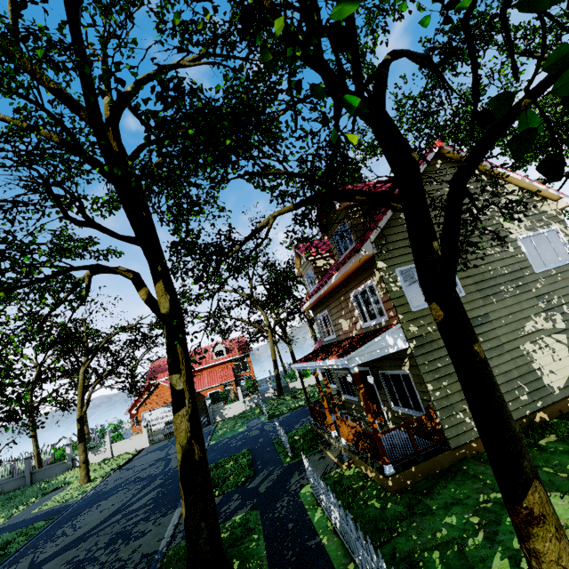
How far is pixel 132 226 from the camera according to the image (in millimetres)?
8367

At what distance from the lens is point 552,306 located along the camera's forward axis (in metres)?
9.41

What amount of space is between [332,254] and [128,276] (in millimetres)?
9475

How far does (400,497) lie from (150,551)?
24.6 feet

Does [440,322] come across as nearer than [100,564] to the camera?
Yes

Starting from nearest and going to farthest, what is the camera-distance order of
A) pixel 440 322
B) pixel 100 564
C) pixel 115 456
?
1. pixel 440 322
2. pixel 100 564
3. pixel 115 456

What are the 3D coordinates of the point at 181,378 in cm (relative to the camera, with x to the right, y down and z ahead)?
(-283, 258, 783)

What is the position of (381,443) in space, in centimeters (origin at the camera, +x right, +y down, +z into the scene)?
(256, 417, 748)

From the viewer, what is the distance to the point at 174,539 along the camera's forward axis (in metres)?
8.70

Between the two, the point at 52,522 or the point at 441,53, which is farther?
the point at 52,522

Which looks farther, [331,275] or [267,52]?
[331,275]

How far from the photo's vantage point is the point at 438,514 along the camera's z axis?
5.84 meters

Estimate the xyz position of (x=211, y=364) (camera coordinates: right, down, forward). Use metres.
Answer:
(-10.97, 11.90, 42.56)

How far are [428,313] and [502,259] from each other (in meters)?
3.65

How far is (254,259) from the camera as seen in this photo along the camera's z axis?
30.5m

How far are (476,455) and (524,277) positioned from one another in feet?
19.5

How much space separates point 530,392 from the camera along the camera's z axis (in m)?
8.41

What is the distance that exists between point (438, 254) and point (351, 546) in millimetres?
5784

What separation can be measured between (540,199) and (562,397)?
709 centimetres

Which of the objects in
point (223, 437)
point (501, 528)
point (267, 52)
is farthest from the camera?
point (223, 437)

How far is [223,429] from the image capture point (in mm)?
23344

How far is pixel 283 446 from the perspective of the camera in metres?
13.6

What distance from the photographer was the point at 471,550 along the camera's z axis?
482 centimetres
